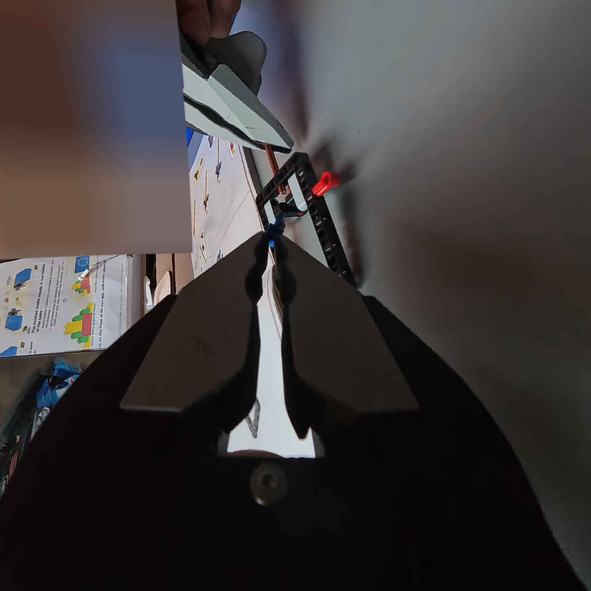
Question: depth from camera for point x=31, y=507
Answer in centimetres.
Answer: 5.1 cm

Question: depth from camera for point x=573, y=555
Answer in centimetres.
Answer: 10.5 cm

Question: depth from camera for point x=531, y=277
Answer in centimetres.
Answer: 10.9 cm

Question: depth from camera for point x=369, y=124
Answer in centimetres.
Answer: 16.4 cm

Question: depth from camera for point x=16, y=318
Answer in centimetres.
Answer: 45.6 cm

Question: depth from camera for point x=50, y=322
Answer in centimetres.
Answer: 45.6 cm

Question: From the camera, how far is point x=239, y=34? Answer in centimetres.
Answer: 18.4 cm

